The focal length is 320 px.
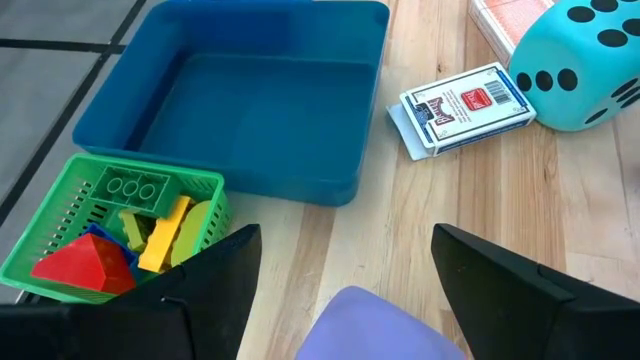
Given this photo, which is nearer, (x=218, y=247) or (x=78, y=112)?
(x=218, y=247)

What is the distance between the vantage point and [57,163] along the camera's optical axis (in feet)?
5.039

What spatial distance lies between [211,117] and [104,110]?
0.098 metres

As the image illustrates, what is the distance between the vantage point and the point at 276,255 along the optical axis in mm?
273

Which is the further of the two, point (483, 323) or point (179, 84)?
point (179, 84)

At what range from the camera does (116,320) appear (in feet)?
0.134

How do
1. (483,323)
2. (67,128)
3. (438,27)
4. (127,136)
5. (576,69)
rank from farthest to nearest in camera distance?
(67,128), (438,27), (127,136), (576,69), (483,323)

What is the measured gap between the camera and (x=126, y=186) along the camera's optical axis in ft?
0.857

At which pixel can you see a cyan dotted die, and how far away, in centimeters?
(591, 60), 21.6 centimeters

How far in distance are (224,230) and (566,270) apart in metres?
0.267

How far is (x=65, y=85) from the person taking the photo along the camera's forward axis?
5.837ft

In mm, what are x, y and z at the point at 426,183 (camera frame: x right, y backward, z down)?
(90, -279, 0)

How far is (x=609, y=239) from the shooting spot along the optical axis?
23.6 cm

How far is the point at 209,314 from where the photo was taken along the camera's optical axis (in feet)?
0.220

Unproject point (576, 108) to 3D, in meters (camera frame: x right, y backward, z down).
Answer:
(0.191, -0.240, -0.056)

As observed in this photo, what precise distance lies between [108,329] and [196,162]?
22.3 cm

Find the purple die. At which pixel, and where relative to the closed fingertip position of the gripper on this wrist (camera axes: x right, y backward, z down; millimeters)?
(385, 325), offset (22, -53, 53)

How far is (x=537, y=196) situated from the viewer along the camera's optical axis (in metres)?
0.259

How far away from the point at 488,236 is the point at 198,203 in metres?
0.244
